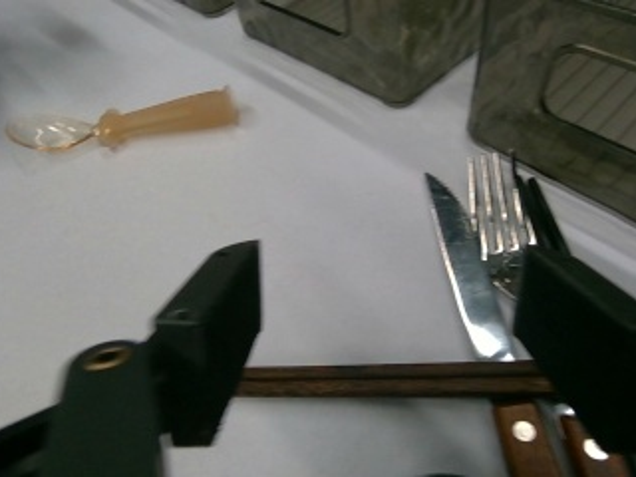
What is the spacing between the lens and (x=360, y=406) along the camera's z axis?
0.145 m

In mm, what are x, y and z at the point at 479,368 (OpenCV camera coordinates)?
(53, 42, 137)

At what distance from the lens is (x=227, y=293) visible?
78 millimetres

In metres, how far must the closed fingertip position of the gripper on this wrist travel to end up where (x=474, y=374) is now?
0.057

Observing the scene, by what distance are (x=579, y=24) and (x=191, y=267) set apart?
17.4 cm

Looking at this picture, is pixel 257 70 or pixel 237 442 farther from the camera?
pixel 257 70

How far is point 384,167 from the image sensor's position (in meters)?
0.209

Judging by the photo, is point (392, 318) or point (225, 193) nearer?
point (392, 318)

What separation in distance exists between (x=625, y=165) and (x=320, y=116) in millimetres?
148

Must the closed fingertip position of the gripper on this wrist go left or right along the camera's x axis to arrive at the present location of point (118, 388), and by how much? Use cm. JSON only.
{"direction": "left", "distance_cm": 4.3}

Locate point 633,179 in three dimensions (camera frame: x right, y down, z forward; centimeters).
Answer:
(11.9, -2.2, 15.4)

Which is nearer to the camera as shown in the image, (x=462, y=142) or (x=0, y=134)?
(x=462, y=142)

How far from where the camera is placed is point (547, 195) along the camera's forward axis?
18.5 centimetres

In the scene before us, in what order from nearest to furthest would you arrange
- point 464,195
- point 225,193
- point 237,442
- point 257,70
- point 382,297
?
point 237,442, point 382,297, point 464,195, point 225,193, point 257,70

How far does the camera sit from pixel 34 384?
0.570 feet

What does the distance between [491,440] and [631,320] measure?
0.085m

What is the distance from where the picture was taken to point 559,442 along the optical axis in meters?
0.123

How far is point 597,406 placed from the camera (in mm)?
70

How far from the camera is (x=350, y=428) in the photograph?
0.142 metres

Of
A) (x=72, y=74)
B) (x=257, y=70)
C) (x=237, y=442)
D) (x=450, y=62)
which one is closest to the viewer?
(x=237, y=442)

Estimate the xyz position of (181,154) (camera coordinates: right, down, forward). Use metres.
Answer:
(-0.074, -0.046, 0.242)

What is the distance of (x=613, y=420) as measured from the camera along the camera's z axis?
0.217ft

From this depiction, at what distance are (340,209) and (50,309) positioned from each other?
134 mm

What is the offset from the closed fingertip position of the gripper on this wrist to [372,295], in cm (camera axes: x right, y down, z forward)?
(0.6, 1.6, 5.8)

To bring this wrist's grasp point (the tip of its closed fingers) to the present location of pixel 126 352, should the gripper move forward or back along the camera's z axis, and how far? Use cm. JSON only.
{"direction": "back", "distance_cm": 4.5}

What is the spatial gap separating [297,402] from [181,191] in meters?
0.126

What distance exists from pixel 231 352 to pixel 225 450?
8.4 cm
